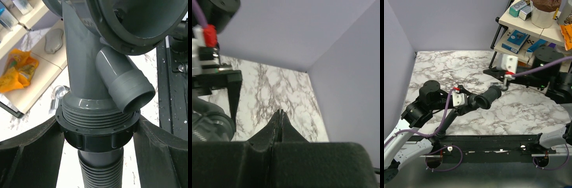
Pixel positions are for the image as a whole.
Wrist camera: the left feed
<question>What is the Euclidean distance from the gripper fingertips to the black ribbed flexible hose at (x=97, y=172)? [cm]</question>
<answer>5.1</answer>
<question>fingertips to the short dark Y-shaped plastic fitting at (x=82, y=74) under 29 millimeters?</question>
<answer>No.</answer>
